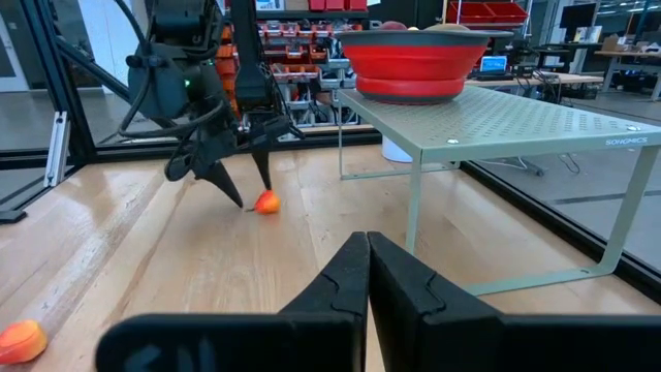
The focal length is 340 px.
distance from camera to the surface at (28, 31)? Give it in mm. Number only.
557

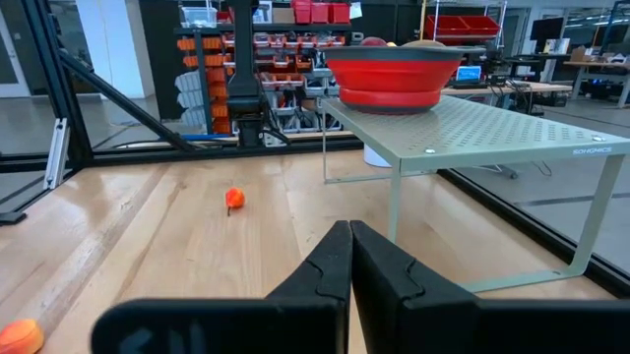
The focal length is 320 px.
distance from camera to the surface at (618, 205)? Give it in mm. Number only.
2325

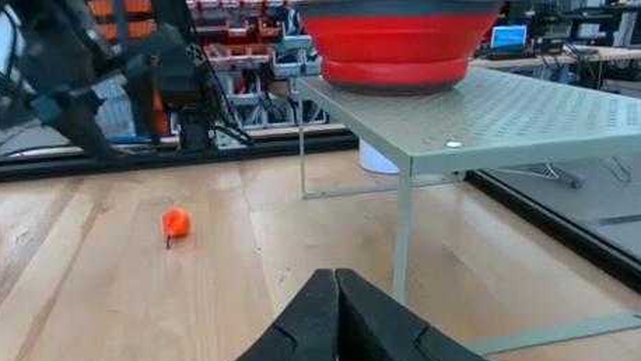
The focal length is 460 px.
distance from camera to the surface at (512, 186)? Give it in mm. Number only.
577

